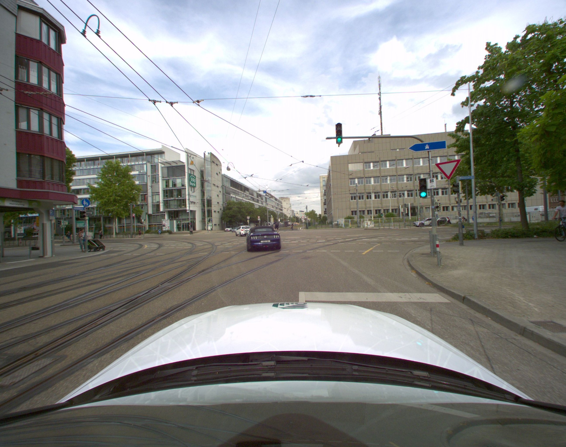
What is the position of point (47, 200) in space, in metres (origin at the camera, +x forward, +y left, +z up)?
(13.17, 14.91, 1.32)

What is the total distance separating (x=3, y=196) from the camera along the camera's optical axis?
1116cm

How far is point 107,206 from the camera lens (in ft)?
125

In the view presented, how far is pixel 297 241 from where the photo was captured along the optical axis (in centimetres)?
1615

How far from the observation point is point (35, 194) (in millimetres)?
11878

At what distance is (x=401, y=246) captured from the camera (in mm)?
11502

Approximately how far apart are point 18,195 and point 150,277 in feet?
39.2

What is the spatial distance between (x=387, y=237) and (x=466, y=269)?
11233 millimetres

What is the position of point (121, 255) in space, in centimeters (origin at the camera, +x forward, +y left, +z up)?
(1226, 961, -187)

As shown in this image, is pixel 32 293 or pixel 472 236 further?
pixel 472 236

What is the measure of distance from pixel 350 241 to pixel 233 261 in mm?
9015

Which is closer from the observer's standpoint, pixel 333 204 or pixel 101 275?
pixel 101 275

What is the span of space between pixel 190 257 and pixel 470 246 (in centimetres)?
1284

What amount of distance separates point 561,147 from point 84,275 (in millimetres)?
17031

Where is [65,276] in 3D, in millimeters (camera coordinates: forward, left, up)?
(7070, 7406, -1779)

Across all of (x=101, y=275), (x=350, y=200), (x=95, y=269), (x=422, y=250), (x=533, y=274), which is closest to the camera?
(x=533, y=274)

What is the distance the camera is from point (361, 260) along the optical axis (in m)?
8.06

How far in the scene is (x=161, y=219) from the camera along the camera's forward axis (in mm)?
56241

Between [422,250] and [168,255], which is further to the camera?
[168,255]

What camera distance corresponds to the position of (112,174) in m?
39.9

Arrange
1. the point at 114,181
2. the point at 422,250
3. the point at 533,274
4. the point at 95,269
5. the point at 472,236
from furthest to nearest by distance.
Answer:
1. the point at 114,181
2. the point at 472,236
3. the point at 422,250
4. the point at 95,269
5. the point at 533,274

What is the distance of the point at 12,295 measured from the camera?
5016 mm

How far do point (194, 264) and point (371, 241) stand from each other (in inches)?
429
